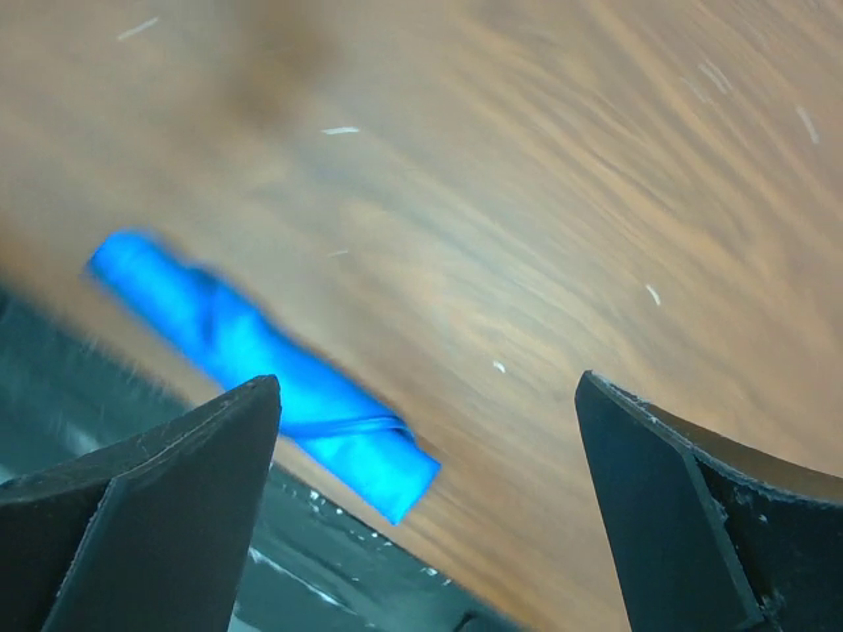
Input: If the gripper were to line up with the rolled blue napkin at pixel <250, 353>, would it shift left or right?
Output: Left.
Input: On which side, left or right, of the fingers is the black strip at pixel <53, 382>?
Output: Left.
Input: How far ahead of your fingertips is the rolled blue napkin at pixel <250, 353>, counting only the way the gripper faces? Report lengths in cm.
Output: 13.0 cm.
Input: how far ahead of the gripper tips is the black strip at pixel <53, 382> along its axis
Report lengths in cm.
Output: 11.9 cm.
